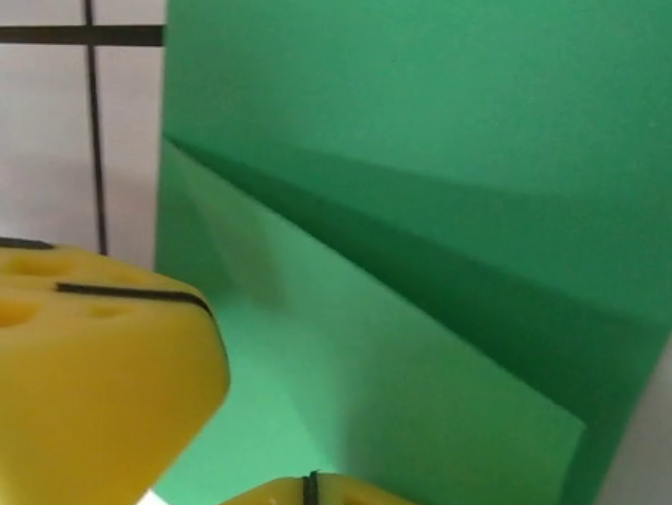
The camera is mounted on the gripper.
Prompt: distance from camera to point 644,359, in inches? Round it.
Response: I'd say 3 in.

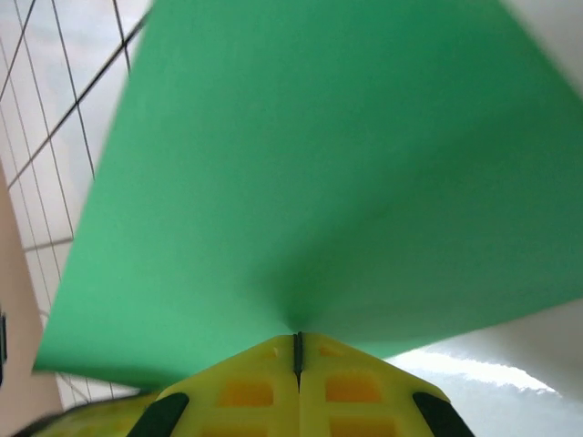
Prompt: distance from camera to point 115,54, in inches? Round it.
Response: I'd say 8 in.

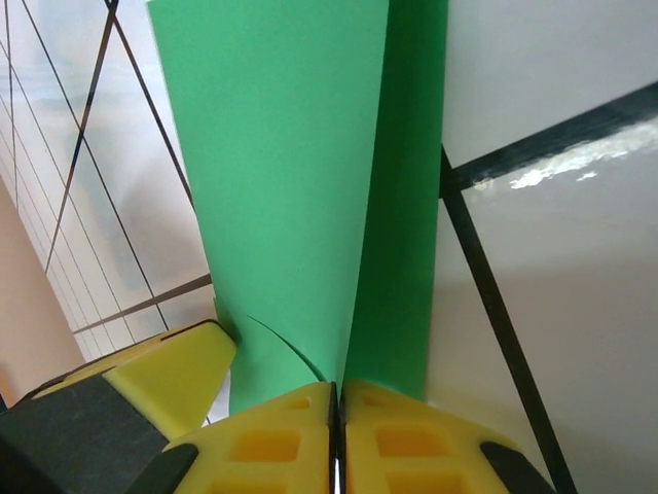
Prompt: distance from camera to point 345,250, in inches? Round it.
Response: I'd say 4 in.

